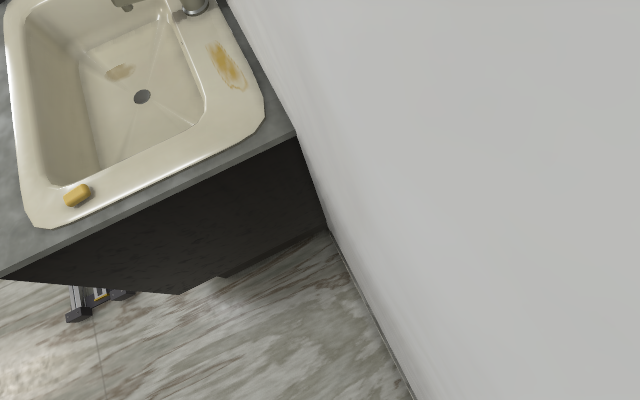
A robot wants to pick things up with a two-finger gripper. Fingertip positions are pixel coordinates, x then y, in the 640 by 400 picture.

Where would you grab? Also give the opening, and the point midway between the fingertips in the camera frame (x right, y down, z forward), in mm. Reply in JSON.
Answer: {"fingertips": [[64, 218], [93, 176]], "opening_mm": 88, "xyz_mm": [-440, -6, 564]}

